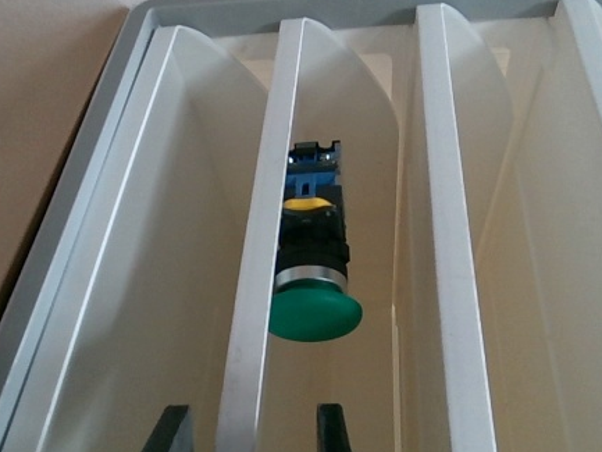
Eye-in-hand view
1. Which one is deeper in the image, the green-capped button at (313, 309) or the spot at pixel (175, 259)?
the spot at pixel (175, 259)
2. From where this photo was taken, how far away is the spot at pixel (310, 32)?
10.5 inches
3. Which is the more distant of the spot at pixel (282, 321) and the spot at pixel (420, 46)?
the spot at pixel (420, 46)
4. How far apart are the green-capped button at (313, 309) and the spot at pixel (420, 46) in real space, point to point?
5.1 inches
5. How distant is the spot at pixel (196, 118) from the spot at pixel (61, 267)?
5.3 inches
